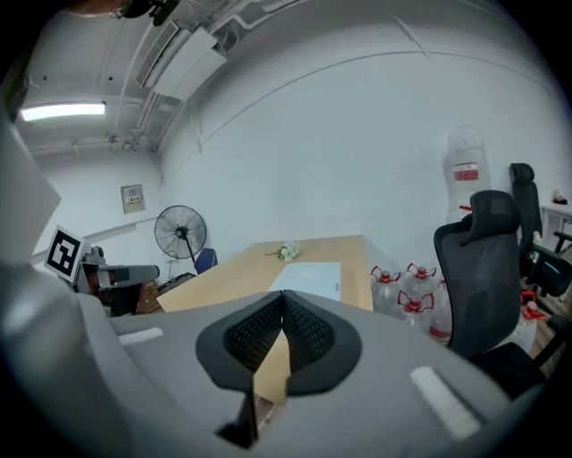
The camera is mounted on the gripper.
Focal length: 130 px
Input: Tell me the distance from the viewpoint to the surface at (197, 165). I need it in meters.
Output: Looks like 1.58 meters.
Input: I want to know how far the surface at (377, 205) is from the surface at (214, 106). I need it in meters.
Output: I'd say 2.07 meters.
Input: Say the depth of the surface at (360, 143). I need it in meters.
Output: 0.76 meters.
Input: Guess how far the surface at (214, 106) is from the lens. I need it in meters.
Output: About 1.25 meters from the camera.
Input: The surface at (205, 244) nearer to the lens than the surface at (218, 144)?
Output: no
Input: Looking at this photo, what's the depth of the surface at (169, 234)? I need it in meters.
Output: The camera is 1.58 meters from the surface at (169, 234).
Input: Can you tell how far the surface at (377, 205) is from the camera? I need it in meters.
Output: About 0.80 meters from the camera.
